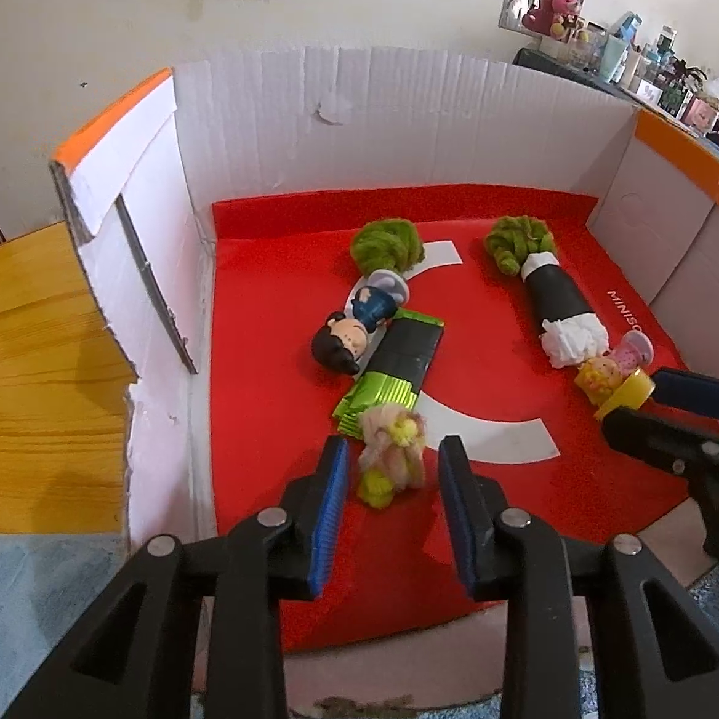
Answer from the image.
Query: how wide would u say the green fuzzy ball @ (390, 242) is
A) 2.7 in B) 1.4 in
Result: B)
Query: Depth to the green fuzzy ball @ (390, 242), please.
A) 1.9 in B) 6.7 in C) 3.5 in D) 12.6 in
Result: B)
